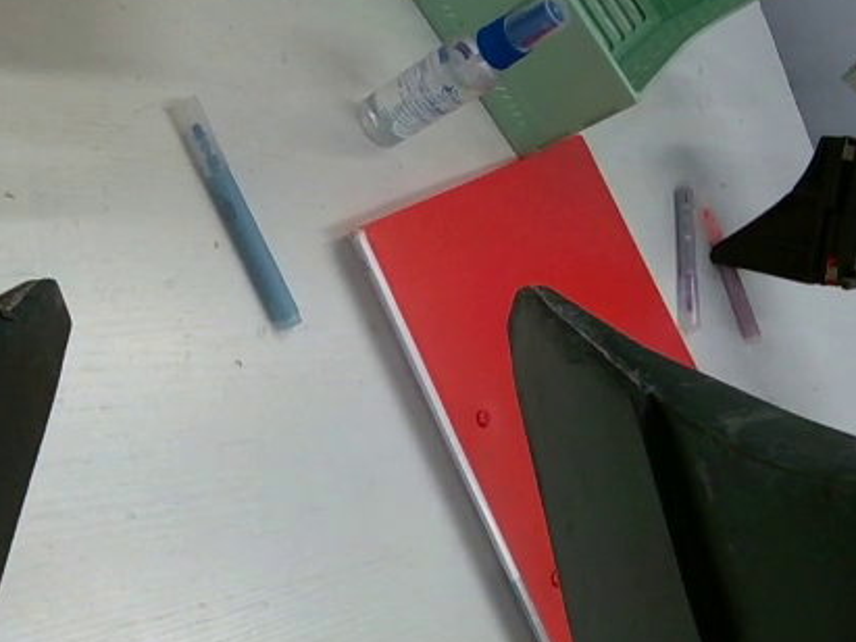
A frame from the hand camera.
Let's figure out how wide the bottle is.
Roughly 0.029 m.

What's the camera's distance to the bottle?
The depth is 0.399 m.

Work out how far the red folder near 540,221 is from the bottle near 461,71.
~0.145 m

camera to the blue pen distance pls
It's 0.388 m away.

